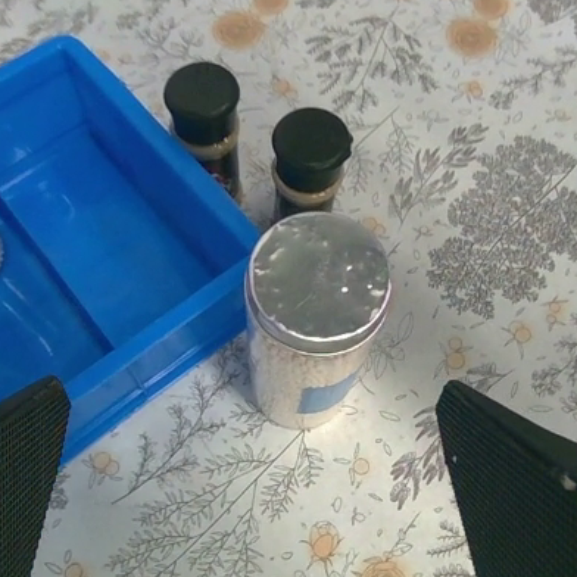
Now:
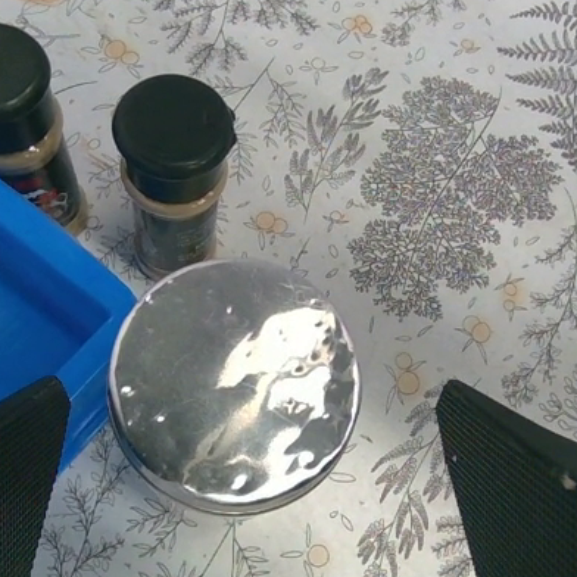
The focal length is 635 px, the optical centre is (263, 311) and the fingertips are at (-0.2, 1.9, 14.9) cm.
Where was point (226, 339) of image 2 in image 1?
[319, 257]
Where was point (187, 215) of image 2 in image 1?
[310, 202]
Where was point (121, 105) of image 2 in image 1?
[279, 124]
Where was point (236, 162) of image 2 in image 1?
[355, 179]
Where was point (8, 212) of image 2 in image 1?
[196, 181]
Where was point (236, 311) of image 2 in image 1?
[328, 243]
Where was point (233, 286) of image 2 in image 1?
[328, 228]
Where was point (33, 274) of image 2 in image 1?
[202, 227]
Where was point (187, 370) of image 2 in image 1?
[295, 269]
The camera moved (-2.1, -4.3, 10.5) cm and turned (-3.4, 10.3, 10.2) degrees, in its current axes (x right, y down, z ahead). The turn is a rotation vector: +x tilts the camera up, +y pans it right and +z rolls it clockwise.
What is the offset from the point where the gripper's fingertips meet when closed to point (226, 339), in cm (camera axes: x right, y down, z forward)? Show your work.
Match in image 1: (319, 257)
Lens distortion: small
With the camera's turn undone = (319, 257) rotated by (3.4, -10.3, -10.2) degrees = (191, 220)
Disparity in y = 220 - 339 = -119 px
Pixels from centre = 220 - 311 = -91 px
Depth = (focal length × move down - pixels from centre × move ahead) / disparity = (635 × (-4.3) - (-91) × 10.5) / (-119) = (-2730.5 - (-955.5)) / (-119) = -1775 / (-119) = 14.9 cm
Right of the camera = (x - centre x) × depth / focal length = (226 - 263) × 14.9 / 635 = -0.9 cm
Down from the camera = (y - centre y) × depth / focal length = (339 - 311) × 14.9 / 635 = 0.7 cm
From the fingertips = (right, down, depth) - fingertips = (-0.9, 0.7, 14.9) - (-0.2, 1.9, 14.9) = (-0.7, -1.2, 0.0) cm
Between the fingers? maybe
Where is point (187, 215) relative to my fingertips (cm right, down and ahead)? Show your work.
Match in image 1: (310, 202)
Lens distortion: small
With the camera's turn undone = (310, 202) rotated by (3.4, -10.3, -10.2) degrees = (172, 166)
Disparity in y = 166 - 215 = -49 px
Pixels from centre = 166 - 311 = -145 px
Depth = (focal length × move down - pixels from centre × move ahead) / disparity = (635 × (-4.3) - (-145) × 10.5) / (-49) = (-2730.5 - (-1522.5)) / (-49) = -1208 / (-49) = 24.7 cm
Right of the camera = (x - centre x) × depth / focal length = (187 - 263) × 24.7 / 635 = -3.0 cm
Down from the camera = (y - centre y) × depth / focal length = (215 - 311) × 24.7 / 635 = -3.7 cm
From the fingertips = (right, down, depth) - fingertips = (-3.0, -3.7, 24.7) - (-0.2, 1.9, 14.9) = (-2.8, -5.6, 9.8) cm
Between the fingers? no
